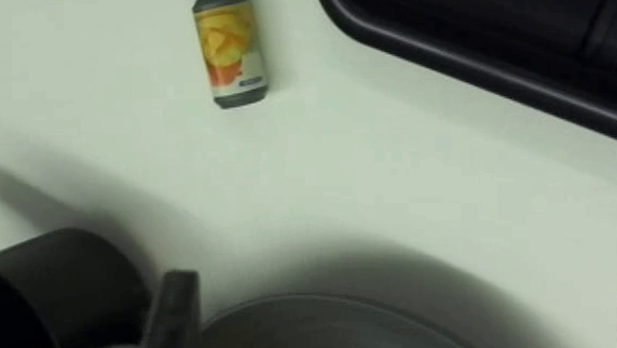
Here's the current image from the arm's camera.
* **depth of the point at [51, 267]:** 42.2 cm
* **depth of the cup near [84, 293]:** 42.6 cm
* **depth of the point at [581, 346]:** 36.8 cm
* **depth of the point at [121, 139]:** 44.6 cm
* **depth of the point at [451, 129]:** 36.3 cm
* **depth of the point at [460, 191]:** 37.0 cm
